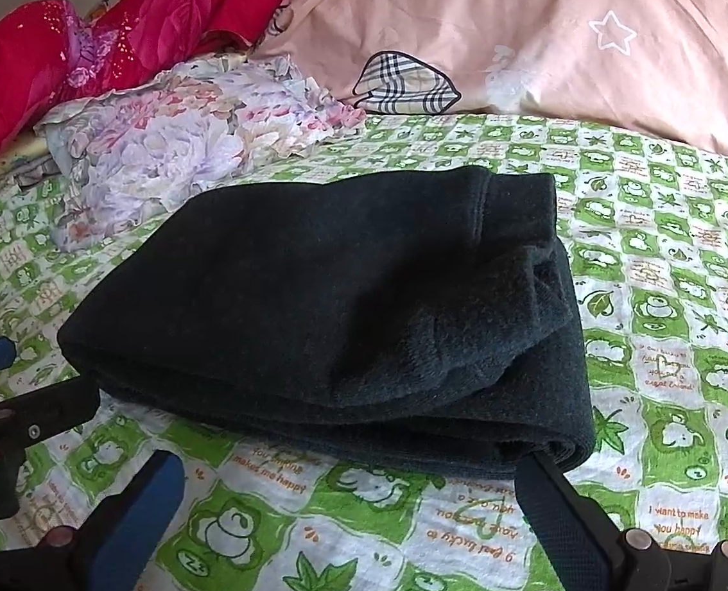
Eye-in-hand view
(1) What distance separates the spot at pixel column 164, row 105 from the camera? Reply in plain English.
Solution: Its depth is about 17.8 inches.
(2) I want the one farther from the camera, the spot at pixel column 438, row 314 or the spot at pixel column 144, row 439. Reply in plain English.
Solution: Farther: the spot at pixel column 144, row 439
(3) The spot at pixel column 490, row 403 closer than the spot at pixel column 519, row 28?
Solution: Yes.
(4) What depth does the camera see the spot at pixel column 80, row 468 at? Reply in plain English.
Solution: I'd estimate 5.4 inches.
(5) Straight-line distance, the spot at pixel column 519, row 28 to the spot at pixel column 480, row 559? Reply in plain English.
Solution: Close to 21.8 inches.
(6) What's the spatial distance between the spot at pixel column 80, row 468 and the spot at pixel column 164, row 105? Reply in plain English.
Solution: Somewhere around 19.3 inches.
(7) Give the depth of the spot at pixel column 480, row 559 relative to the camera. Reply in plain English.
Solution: The depth is 4.0 inches.
